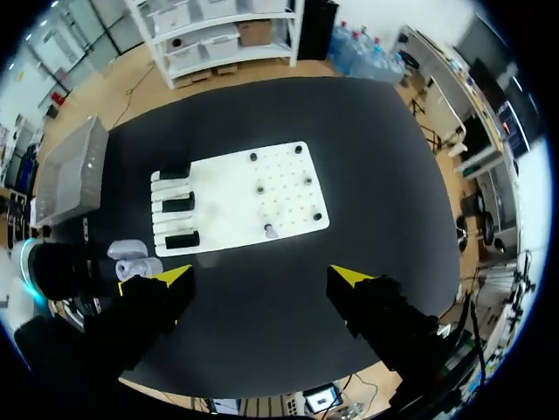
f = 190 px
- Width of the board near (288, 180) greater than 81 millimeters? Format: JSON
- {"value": true}
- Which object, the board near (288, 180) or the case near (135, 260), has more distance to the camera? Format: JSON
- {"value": "board"}
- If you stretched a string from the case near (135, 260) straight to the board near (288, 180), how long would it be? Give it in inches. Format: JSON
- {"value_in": 9.7}
